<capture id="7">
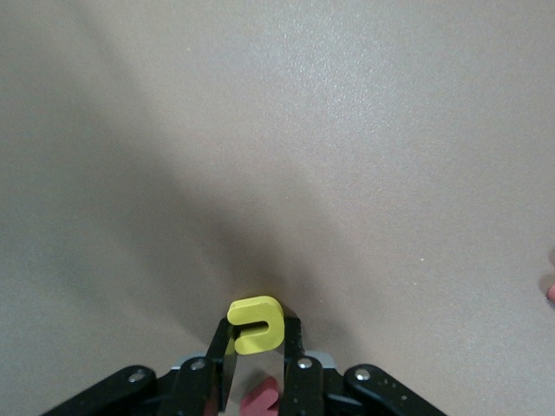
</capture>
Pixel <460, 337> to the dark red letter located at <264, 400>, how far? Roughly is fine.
96 millimeters
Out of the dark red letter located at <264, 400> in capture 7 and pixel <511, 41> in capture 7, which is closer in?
pixel <511, 41> in capture 7
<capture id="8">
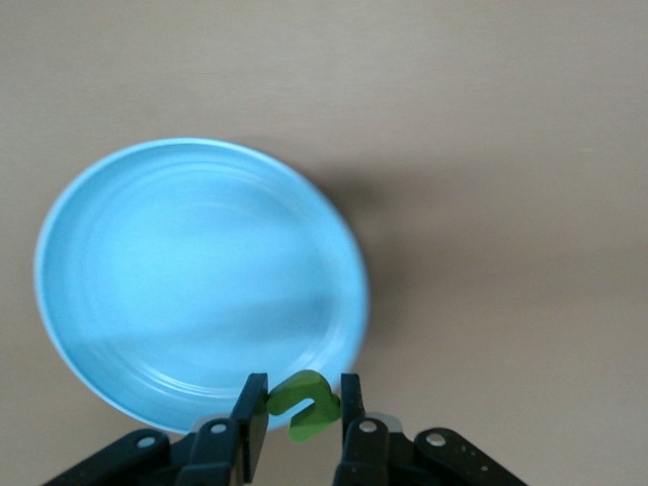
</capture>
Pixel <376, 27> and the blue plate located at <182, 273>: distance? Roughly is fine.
188 millimeters
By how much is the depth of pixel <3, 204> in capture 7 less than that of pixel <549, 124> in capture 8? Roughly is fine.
89 millimeters
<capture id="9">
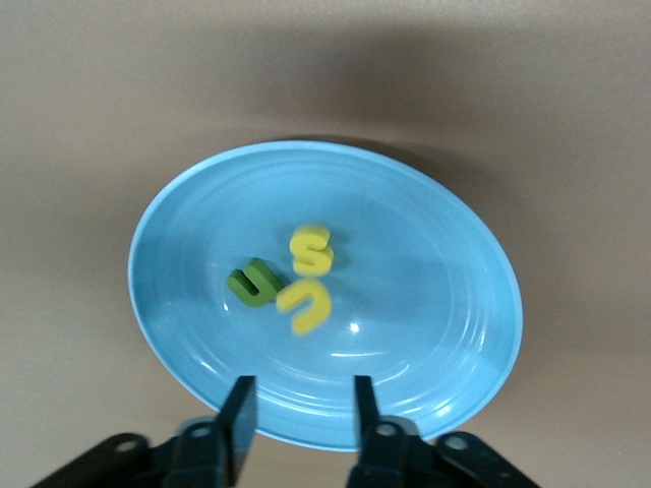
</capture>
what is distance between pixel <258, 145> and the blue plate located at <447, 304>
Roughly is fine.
120 millimeters
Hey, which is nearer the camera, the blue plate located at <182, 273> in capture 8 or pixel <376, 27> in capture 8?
pixel <376, 27> in capture 8
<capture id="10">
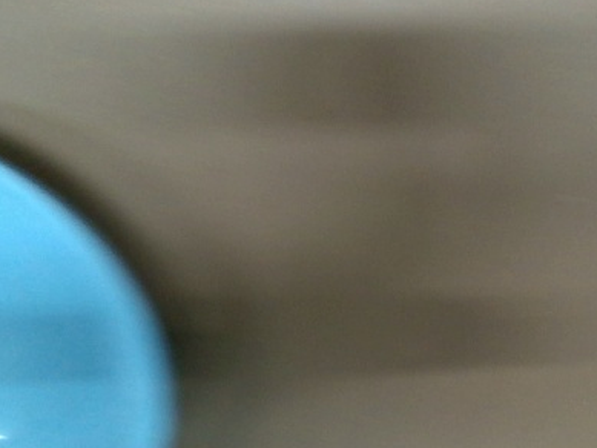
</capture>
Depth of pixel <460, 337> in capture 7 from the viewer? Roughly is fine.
155 millimeters
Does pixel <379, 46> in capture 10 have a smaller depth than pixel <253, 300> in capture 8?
yep
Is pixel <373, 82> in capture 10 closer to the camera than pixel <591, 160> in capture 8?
yep
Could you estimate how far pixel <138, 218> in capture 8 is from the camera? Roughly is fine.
242 millimeters
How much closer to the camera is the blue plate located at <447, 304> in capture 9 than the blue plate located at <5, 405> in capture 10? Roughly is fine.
53 millimeters
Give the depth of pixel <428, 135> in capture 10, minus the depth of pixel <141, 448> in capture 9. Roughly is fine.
96 millimeters
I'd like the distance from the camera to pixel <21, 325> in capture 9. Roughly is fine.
273 millimeters
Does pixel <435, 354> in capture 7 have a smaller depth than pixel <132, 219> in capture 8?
yep
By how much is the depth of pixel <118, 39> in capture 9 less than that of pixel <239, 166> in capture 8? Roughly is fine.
62 millimeters
